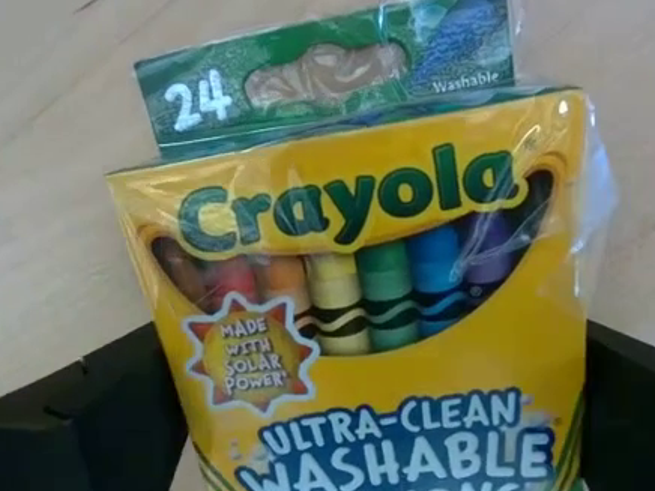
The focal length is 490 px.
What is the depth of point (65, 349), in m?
0.110
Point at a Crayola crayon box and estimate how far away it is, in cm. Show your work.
Position in the image: (353, 225)
Endpoints: (129, 249), (579, 249)
Apparent size = 579 - 129 = 450 px
Real size ~ 6.9 cm
Distance = focal length * real size / apparent size = 490 * 6.9 / 450 = 7.5 cm
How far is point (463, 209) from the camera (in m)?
0.071
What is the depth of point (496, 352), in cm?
7.7
